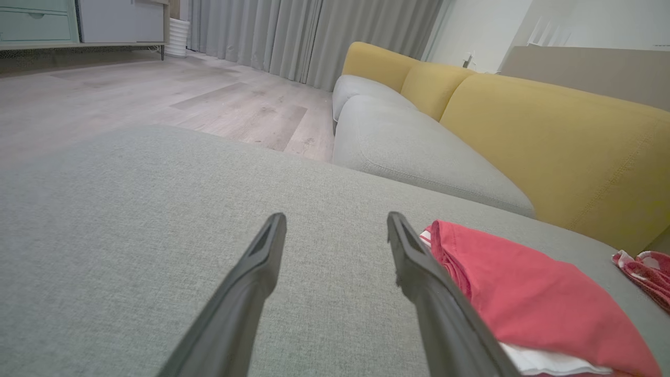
Roughly how far is pixel column 258, row 123 from the folded garment at column 528, row 298 in the actual scene? 1.65 meters.
Roughly how far is pixel column 589, row 247 from pixel column 468, row 58 in the actual scene? 2.15 meters.
Roughly how far is pixel column 549, row 25 from pixel column 73, row 90 in the actual scene? 2.75 meters.
Roughly how far is pixel column 290, row 35 from pixel column 255, row 82 in the actual scene? 1.03 meters.
Can you see whether pixel column 255, row 82 or the folded garment at column 528, row 298 is farther from the camera? Pixel column 255, row 82.
Depth estimate for pixel column 290, row 35, please. 3.20 meters.
how far away is pixel column 589, row 247 from the camera in this shot 0.46 meters.
How far away from the viewer does pixel column 549, row 25 sit? 1.48 meters.
